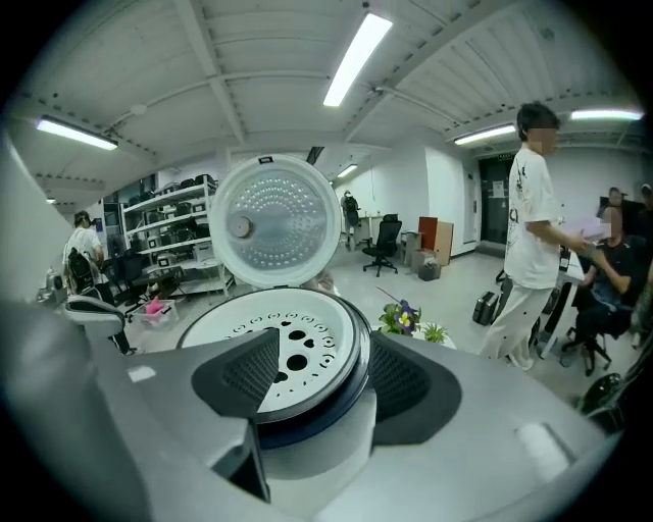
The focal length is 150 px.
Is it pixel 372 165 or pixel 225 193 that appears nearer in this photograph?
pixel 225 193

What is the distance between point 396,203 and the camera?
11.018 feet

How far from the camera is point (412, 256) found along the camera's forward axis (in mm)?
2656

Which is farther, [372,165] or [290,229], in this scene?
[372,165]

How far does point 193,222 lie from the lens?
202.3 cm

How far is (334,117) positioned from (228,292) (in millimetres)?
3609

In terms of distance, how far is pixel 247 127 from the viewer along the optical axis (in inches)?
82.80

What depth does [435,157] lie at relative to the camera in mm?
2344

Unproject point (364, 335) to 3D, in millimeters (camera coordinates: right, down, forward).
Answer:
(51, 96, 172)

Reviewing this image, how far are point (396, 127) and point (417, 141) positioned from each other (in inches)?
19.69

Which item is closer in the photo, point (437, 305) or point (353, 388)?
point (353, 388)

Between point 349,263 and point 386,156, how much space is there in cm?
280.2

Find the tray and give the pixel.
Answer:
[297, 337]

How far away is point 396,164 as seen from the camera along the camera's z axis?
3036 mm

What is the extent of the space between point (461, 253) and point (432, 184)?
2.032m

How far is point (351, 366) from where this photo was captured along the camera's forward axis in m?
0.129

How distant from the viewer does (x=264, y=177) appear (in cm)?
28.0

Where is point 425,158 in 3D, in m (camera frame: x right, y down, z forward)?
(1.940, -1.850, 2.302)
